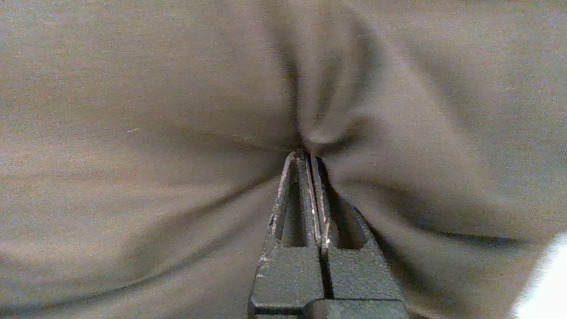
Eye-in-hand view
Can you measure the surface at (107, 251) to the surface at (79, 282) (millimeters)? Roughly is fine. Number only.
23
please estimate depth for the surface at (178, 194)
Measure in millimeters. Roughly is fine. Number only.
132
Please report the distance between the lens and the surface at (79, 282). Measure in millimeters. Roughly is fine. Number only.
140
What depth does the camera see the surface at (105, 218) at (millimeters)? Roughly is fine. Number only.
135
